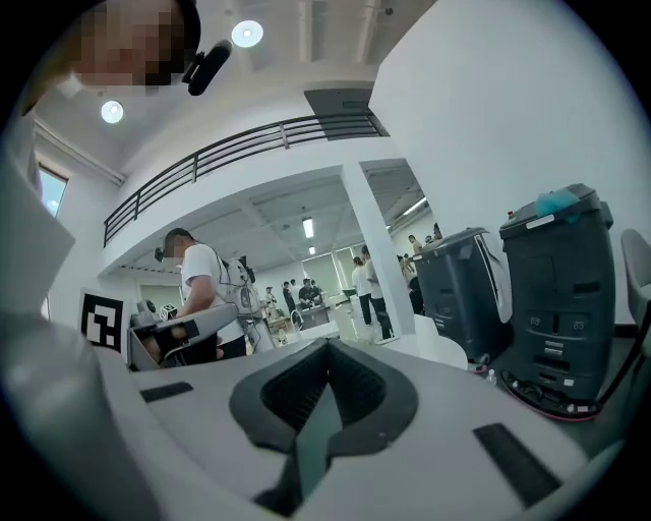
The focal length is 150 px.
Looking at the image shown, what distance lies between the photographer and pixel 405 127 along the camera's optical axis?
62.46 inches

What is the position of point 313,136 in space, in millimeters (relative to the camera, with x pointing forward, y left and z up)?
(2013, 225, 1971)

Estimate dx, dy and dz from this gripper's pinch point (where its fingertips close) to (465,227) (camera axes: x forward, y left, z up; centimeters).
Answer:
(128.7, -157.2, 45.6)

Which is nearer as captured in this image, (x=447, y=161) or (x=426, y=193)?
(x=447, y=161)

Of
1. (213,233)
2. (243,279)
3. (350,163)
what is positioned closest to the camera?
(243,279)

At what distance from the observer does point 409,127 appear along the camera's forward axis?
1.529 m

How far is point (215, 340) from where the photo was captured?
0.161 m

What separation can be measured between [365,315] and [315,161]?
127.94 inches

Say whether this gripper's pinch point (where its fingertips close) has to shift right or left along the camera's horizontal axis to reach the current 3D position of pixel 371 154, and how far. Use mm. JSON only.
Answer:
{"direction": "right", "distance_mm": 602}

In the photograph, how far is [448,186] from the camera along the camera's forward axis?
1427 mm

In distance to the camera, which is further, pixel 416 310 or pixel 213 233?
pixel 213 233

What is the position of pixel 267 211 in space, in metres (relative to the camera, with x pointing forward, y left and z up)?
(2.685, 1.142, 0.963)

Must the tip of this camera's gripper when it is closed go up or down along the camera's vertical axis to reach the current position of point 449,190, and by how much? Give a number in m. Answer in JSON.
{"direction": "up", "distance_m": 0.896}

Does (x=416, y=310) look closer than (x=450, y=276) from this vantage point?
No

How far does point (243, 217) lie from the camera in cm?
258.7

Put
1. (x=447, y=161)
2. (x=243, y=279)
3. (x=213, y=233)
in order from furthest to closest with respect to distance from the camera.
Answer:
(x=213, y=233), (x=447, y=161), (x=243, y=279)

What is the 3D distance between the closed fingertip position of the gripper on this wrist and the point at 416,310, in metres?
2.150

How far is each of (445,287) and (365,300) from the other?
2561mm

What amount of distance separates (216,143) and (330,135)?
1897mm

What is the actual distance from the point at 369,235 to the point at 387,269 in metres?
0.425

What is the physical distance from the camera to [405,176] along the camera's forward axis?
2.813 meters

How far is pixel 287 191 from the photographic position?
233.0cm

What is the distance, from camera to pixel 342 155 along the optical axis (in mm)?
1773

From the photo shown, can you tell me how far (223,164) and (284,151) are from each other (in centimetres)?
102.2

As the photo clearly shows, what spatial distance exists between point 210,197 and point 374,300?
9.361 feet

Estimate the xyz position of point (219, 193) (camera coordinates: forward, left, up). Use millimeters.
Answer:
(1600, 1365, 863)

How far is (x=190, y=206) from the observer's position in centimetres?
155.4
